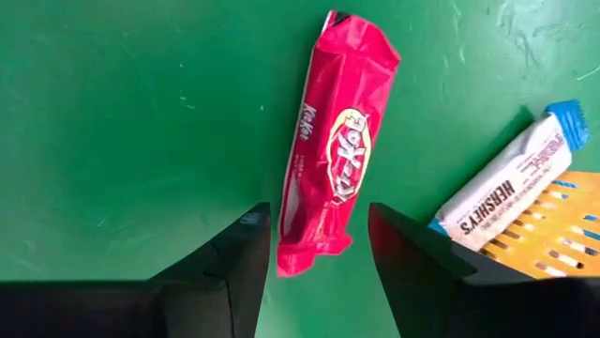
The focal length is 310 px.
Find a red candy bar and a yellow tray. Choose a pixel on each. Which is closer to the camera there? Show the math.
Red candy bar: at (354, 60), depth ≈ 10.1 cm
Yellow tray: at (547, 245), depth ≈ 12.9 cm
Comparison: 10.1 < 12.9
Answer: red candy bar
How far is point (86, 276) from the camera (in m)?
0.109
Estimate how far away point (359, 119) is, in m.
0.106
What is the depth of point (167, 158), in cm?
10.5
